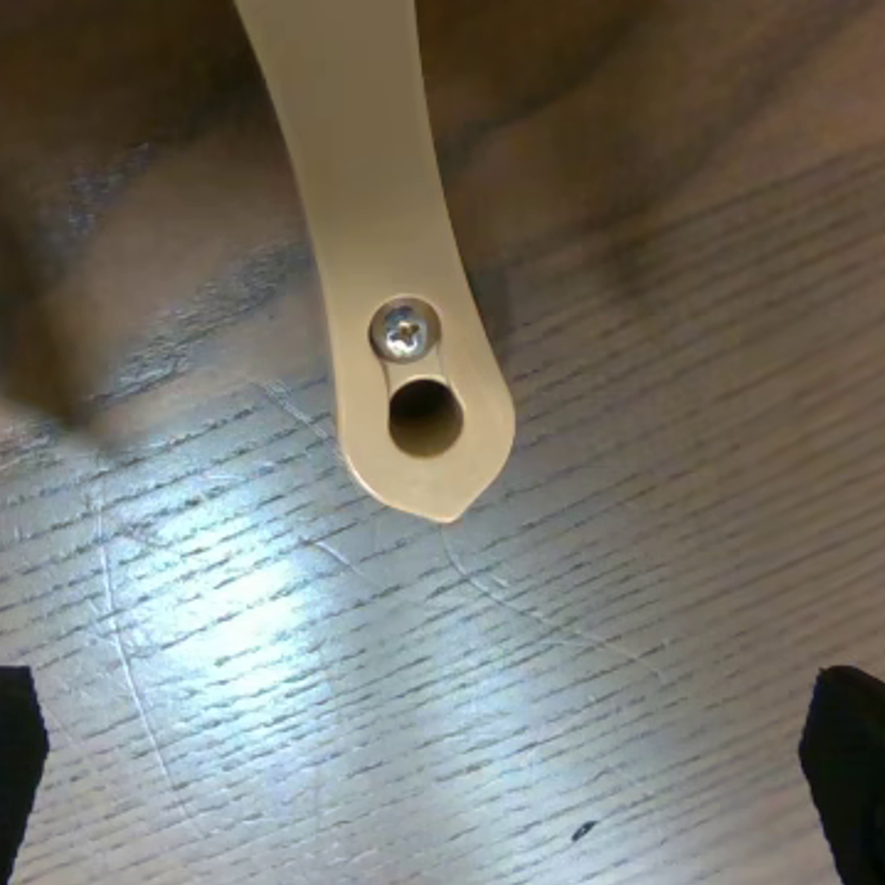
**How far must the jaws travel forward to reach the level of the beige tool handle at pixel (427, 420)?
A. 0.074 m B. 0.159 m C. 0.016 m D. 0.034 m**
D

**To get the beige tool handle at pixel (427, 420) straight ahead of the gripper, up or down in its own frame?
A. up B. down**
A

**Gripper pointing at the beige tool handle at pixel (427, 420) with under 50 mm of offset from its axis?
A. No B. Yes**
B

